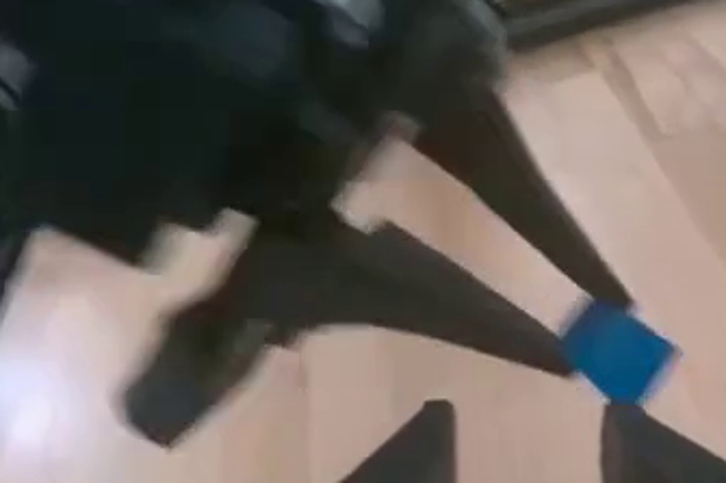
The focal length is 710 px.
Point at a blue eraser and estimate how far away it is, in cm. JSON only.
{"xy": [618, 351], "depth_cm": 17.7}
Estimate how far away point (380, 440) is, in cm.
35.3
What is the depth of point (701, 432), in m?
0.315
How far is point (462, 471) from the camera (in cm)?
33.0
